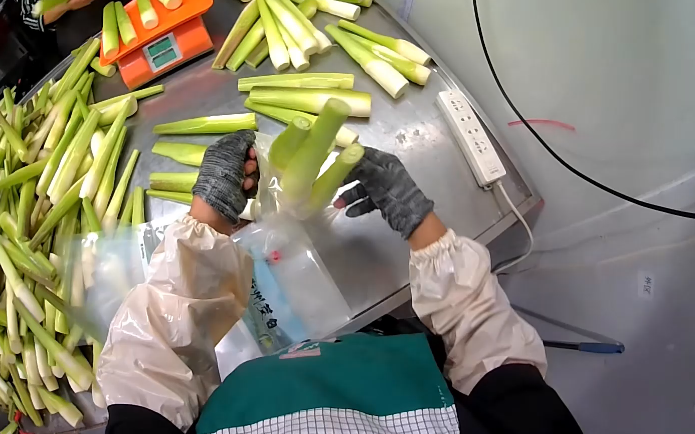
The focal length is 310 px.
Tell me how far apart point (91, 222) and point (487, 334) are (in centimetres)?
69.4

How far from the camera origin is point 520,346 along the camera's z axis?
28.9 centimetres

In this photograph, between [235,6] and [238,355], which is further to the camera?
[235,6]

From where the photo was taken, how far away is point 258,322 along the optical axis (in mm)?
482

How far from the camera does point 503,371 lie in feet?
0.895

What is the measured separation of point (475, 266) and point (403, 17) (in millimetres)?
694

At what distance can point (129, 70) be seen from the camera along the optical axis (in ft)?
1.736

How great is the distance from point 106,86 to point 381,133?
78.1 centimetres

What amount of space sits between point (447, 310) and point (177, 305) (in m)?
0.281

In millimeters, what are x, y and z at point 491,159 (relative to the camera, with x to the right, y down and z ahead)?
(281, -109, 547)

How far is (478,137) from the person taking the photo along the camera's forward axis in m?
0.558

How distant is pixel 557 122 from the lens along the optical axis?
440mm

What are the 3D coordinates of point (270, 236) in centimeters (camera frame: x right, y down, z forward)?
(-12.8, 3.4, 50.4)

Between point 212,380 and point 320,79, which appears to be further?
point 320,79

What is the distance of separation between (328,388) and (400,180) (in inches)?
8.65

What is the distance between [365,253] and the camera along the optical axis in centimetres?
53.4

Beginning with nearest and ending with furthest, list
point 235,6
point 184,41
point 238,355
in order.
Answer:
1. point 238,355
2. point 184,41
3. point 235,6

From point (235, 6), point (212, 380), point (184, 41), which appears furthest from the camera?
point (235, 6)

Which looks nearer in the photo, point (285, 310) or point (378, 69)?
point (285, 310)

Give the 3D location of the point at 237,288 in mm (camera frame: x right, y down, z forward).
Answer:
(-131, 87, 346)

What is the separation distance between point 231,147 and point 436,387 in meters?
0.317

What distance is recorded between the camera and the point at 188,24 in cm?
52.8

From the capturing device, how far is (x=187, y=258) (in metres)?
0.271
